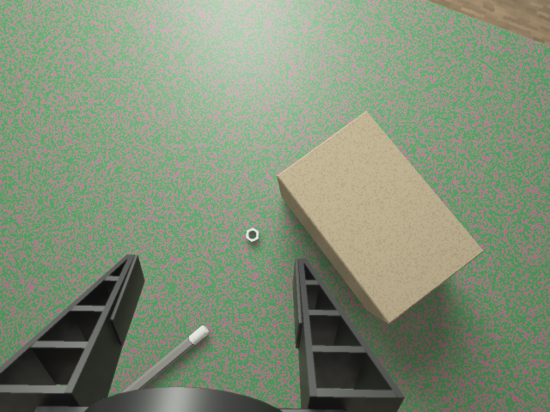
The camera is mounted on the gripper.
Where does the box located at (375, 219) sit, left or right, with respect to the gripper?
right

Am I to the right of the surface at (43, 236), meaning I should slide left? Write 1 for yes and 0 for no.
1

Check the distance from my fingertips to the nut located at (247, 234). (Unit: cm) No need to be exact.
15

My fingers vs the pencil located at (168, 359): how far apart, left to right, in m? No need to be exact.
left by 0.06

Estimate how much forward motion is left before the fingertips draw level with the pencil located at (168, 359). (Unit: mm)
48

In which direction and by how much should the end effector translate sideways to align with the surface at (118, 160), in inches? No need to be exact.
left by 4

